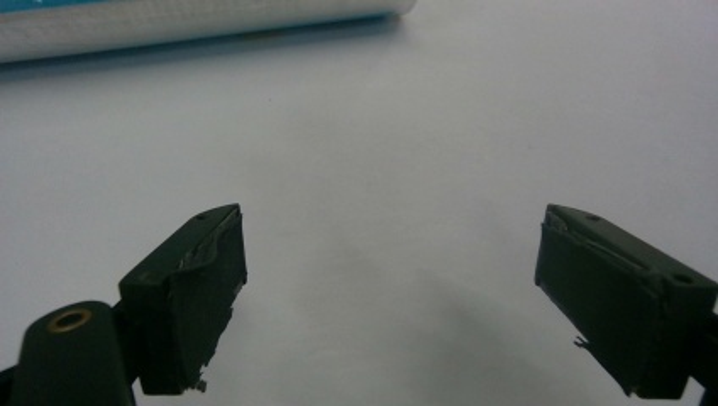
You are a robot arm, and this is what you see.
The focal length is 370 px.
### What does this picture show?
It shows a gripper's two open dark fingers above a pale surface, with part of a white and blue object at the top left.

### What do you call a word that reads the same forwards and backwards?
A palindrome

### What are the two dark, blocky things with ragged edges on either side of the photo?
They are the fingers of a gripper.

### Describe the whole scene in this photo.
Two dark gripper fingers, worn at the edges, reach in from the lower left and lower right over a plain, pale surface. At the top left, part of a white object with some blue on it is visible. The space between the fingers is empty, apart from soft shadows on the surface.

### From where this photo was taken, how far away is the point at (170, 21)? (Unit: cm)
16.2 cm.

